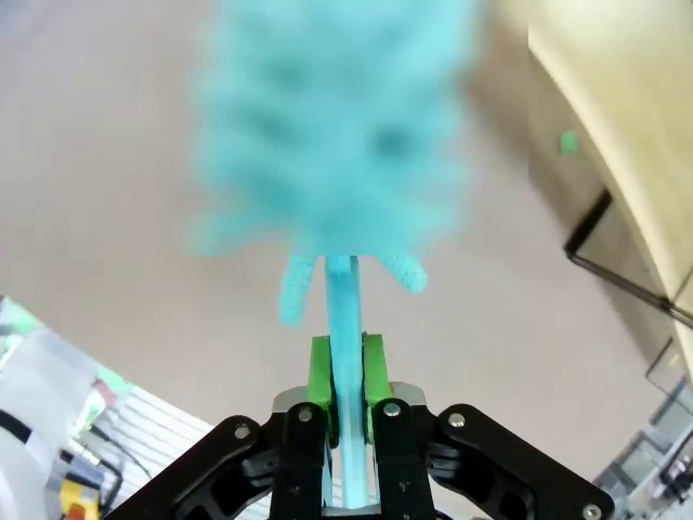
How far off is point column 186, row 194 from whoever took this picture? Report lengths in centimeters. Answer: Its depth is about 31.2 centimeters.
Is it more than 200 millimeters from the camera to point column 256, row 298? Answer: yep
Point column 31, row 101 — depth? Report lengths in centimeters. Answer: Looks like 24.6 centimeters.
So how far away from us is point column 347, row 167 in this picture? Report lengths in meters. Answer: It's roughly 0.096 meters from the lens.
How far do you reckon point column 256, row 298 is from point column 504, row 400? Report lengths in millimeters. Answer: 355 millimeters or so.
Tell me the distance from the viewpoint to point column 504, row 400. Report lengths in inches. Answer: Close to 19.0 inches.
